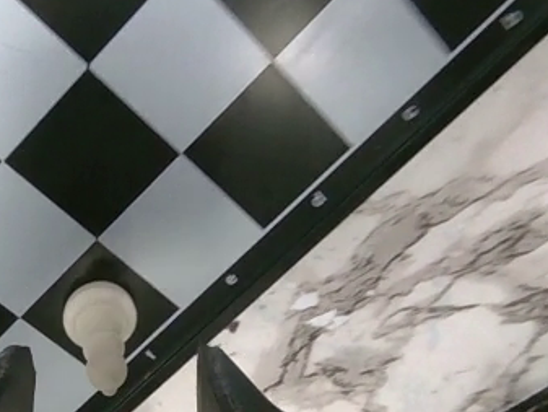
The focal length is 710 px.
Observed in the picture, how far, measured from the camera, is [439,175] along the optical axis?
21.9cm

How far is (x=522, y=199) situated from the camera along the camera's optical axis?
229 millimetres

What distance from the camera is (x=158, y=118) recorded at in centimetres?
17.3

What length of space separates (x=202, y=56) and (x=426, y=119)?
6.1cm

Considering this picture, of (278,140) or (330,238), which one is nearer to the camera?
(278,140)

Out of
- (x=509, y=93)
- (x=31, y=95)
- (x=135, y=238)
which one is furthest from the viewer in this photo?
(x=509, y=93)

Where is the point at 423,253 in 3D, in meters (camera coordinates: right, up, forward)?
(0.045, -0.015, 0.227)

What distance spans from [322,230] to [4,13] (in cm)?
9.8

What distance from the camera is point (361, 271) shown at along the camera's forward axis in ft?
0.736

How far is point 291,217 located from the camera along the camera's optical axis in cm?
19.3

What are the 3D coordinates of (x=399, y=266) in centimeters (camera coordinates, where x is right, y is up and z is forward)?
(3.8, -1.9, 22.7)

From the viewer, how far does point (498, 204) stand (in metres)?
0.227

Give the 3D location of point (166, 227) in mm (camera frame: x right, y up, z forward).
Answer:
(-28, -6, 184)

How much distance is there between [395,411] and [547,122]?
0.104 metres

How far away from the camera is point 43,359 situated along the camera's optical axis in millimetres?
189

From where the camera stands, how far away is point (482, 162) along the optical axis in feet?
0.723

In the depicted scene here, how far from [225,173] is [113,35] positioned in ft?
0.146

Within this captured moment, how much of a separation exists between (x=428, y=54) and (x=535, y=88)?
46 millimetres

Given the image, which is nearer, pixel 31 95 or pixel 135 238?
pixel 31 95

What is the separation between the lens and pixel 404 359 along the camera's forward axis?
0.241 meters

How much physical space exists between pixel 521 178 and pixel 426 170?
1.18 inches

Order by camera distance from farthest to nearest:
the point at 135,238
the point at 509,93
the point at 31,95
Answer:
the point at 509,93, the point at 135,238, the point at 31,95

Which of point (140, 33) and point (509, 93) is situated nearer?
point (140, 33)
